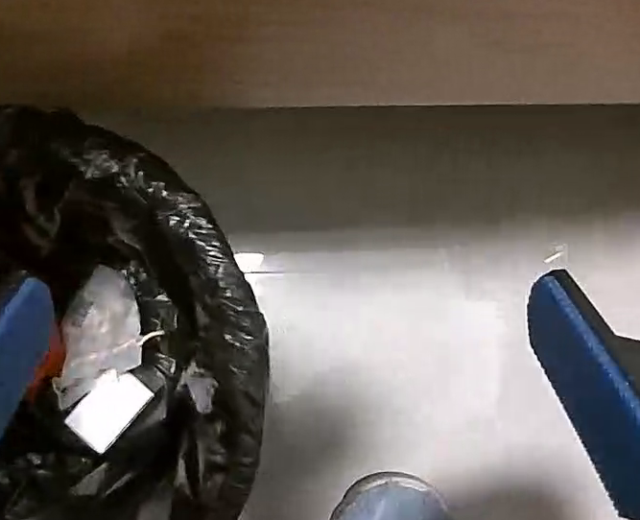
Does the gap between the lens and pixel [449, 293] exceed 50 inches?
no
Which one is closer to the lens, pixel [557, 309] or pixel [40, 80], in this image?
pixel [557, 309]
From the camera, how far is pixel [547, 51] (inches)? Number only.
9.5
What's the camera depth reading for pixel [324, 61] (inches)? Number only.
9.5
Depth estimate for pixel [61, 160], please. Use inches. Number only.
10.7
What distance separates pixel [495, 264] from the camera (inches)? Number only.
22.3
